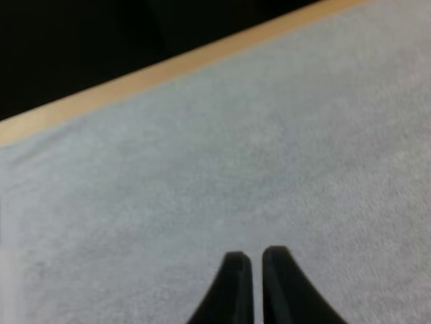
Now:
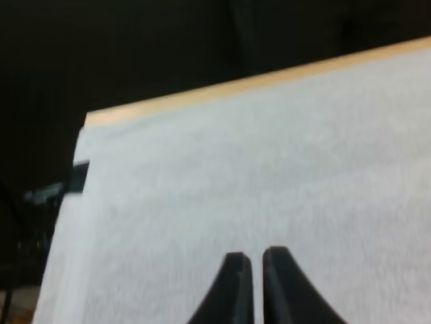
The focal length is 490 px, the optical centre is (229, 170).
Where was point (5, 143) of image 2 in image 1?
out of view
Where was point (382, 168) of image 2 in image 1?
[343, 172]
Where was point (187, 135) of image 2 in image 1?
[112, 148]
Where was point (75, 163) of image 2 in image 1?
out of view
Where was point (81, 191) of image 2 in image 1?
out of view
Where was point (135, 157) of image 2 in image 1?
[54, 186]
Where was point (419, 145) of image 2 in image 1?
[378, 137]
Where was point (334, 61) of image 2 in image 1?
[265, 29]
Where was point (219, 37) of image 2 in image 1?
[126, 9]
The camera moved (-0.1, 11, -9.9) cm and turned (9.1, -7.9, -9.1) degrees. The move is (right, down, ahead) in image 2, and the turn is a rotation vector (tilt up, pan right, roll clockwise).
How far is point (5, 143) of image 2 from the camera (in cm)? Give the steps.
Same point in image 1: out of view, so can't triangulate
Depth ~ 119.8 cm
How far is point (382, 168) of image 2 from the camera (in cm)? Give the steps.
Same point in image 1: (343, 172)
Lens distortion: small
Without the rotation = (343, 172) rotated by (-9.1, 7.9, 9.1) degrees = (411, 277)
Disparity in y = 277 - 168 = 109 px
Pixels from centre = 277 - 170 = 107 px
Depth = (focal length * move down - pixels from centre * move ahead) / disparity = (490 * 11 - 107 * (-9.9)) / 109 = (5390 - (-1059.3)) / 109 = 6449.3 / 109 = 59.2 cm
